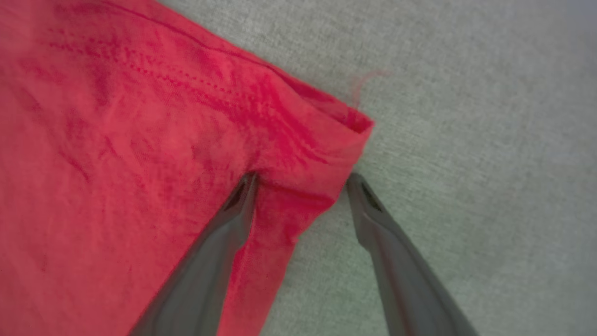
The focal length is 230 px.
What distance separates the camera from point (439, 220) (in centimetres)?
10.2

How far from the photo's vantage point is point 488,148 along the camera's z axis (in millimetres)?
98

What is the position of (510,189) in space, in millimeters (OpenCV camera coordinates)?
(96, 11, 99)

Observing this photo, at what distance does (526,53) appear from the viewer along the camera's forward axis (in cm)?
9.2

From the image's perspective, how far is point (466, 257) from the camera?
0.10 meters

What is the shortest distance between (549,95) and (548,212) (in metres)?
0.05

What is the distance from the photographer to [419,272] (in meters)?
0.06

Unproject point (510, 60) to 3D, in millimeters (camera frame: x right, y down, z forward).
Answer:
(91, -44, 92)

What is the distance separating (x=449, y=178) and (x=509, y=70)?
0.05m

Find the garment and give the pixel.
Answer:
(140, 154)

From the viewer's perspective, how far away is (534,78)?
0.307ft

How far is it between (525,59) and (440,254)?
0.303ft

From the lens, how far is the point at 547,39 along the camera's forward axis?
3.59 inches

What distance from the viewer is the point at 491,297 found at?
0.349 feet

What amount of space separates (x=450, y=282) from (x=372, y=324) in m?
0.04
